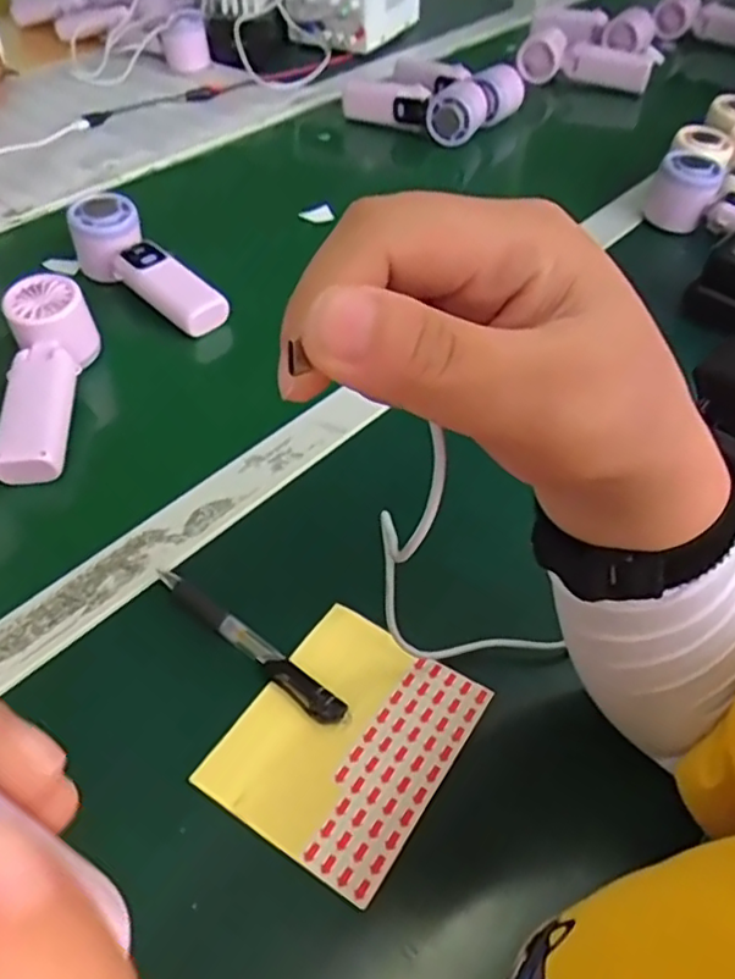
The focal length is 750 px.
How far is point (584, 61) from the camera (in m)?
1.00
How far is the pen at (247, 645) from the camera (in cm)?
40.0
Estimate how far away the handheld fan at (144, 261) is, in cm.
62.8
